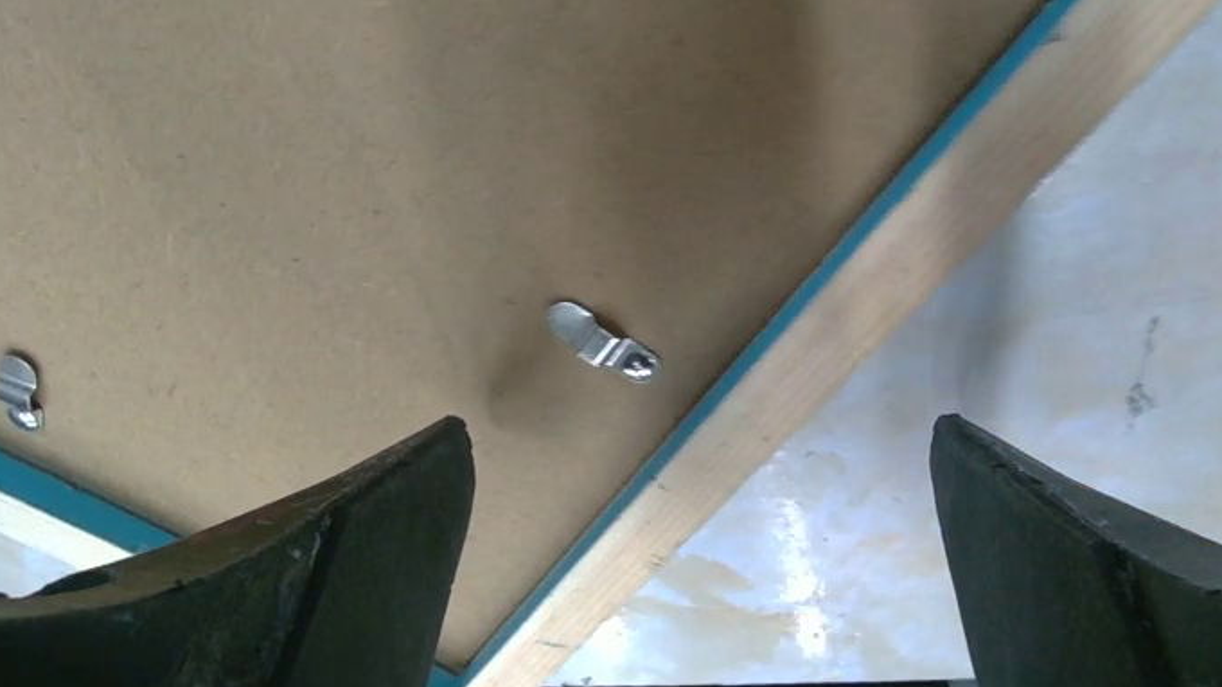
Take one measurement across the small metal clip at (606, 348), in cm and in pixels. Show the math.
Actual span ≈ 2.4 cm
Edge pixels: (548, 311), (652, 378)
Apparent span = √((652 − 548)² + (378 − 311)²) = 124 px
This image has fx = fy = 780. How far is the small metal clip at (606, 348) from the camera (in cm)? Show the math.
Depth = focal length × actual span ÷ apparent span = 780 × 2.4 ÷ 124 = 15.1 cm
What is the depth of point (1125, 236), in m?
0.134
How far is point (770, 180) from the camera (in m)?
0.134
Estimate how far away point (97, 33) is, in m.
0.133
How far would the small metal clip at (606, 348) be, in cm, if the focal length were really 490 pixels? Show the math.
Depth = focal length × actual span ÷ apparent span = 490 × 2.4 ÷ 124 = 9.5 cm
